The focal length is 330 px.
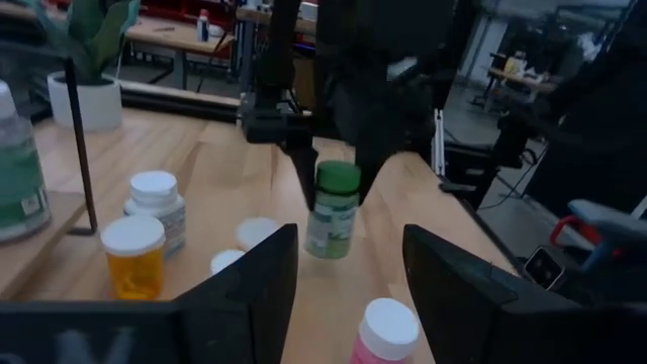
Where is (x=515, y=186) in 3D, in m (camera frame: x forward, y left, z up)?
(2.787, -1.623, -0.012)

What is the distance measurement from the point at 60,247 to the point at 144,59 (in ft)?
12.990

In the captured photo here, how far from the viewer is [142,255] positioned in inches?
10.01

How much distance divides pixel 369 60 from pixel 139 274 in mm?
254

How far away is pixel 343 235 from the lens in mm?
336

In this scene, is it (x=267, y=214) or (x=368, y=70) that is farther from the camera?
(x=267, y=214)

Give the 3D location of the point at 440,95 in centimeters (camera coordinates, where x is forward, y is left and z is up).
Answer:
(72.5, -25.4, 19.9)

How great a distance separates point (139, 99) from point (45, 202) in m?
0.481

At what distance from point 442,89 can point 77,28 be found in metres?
0.670

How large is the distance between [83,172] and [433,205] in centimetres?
49.0

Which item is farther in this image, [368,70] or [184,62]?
[184,62]

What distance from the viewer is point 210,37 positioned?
2.176m

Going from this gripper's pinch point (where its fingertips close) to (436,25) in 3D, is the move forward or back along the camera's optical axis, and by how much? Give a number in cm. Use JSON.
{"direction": "forward", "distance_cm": 9.4}

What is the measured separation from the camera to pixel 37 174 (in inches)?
10.16

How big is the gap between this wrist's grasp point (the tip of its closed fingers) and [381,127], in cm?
15.3

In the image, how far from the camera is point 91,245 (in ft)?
1.084

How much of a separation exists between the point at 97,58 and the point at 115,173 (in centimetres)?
21.0

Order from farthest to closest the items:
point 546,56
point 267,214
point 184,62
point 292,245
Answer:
point 546,56 → point 184,62 → point 267,214 → point 292,245

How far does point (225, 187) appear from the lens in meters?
0.479

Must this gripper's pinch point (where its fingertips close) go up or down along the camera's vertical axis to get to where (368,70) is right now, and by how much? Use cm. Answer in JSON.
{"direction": "up", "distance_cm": 10.9}

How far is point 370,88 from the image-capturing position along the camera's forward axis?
25.1 cm

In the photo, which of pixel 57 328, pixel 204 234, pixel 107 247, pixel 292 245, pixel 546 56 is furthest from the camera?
pixel 546 56

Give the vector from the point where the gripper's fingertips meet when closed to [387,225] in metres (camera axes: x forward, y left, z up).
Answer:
(0.368, -0.080, -0.040)

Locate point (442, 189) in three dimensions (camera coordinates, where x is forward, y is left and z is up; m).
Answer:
(0.626, -0.223, -0.008)

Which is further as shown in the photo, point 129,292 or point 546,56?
point 546,56

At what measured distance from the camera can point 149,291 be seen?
11.19 inches

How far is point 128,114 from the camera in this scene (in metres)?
0.646
